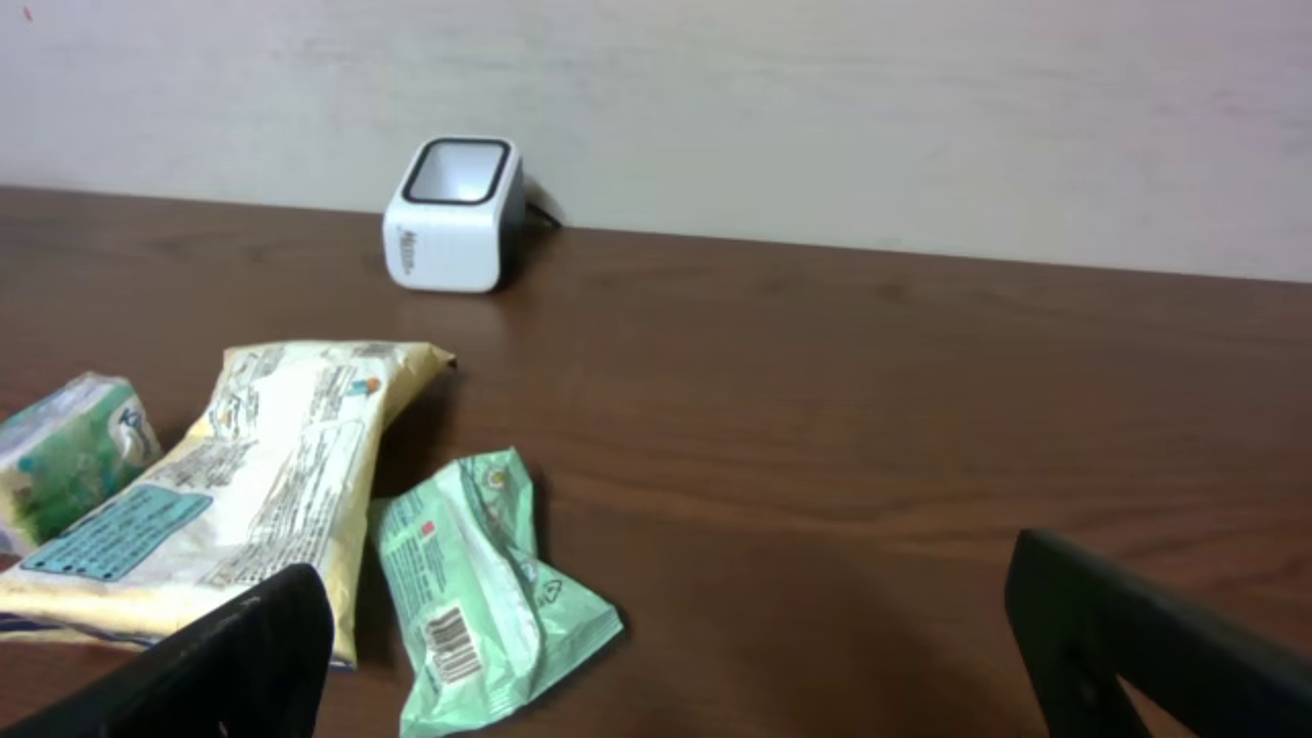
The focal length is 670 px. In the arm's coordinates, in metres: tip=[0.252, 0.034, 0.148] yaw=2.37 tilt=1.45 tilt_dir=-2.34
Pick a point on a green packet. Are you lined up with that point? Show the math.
Green packet: pixel (503, 624)
Going straight down, the gripper lands: below the image
Error right in the image ≈ -0.049 m
Error up in the image ≈ 0.086 m
Image right, in the arm's axes = (cos(yaw), sin(yaw)) = (cos(2.37), sin(2.37)) = (-0.717, 0.697)
Image up, in the arm's axes = (-sin(yaw), cos(yaw)) = (-0.697, -0.717)
Move = error right × image right + error up × image up = -0.049 × (-0.717, 0.697) + 0.086 × (-0.697, -0.717) = (-0.025, -0.096) m
Goal = tip + move = (0.252, 0.034) + (-0.025, -0.096) = (0.227, -0.062) m
Length of the move = √((-0.025)² + (-0.096)²) = 0.099 m
Lined up (within 0.02 m)? 0.099 ≥ 0.02, so no
